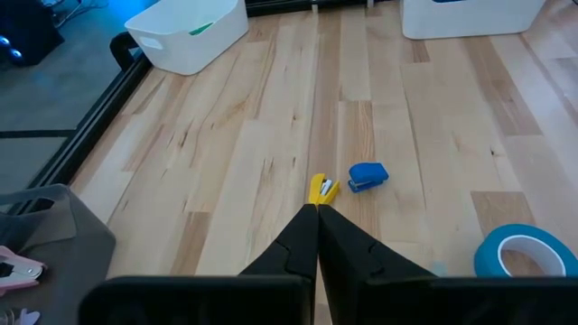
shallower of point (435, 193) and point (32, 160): Point (435, 193).
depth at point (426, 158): 32 centimetres.
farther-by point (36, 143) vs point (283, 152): 157 centimetres.
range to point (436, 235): 27 centimetres.
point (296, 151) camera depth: 36 centimetres.
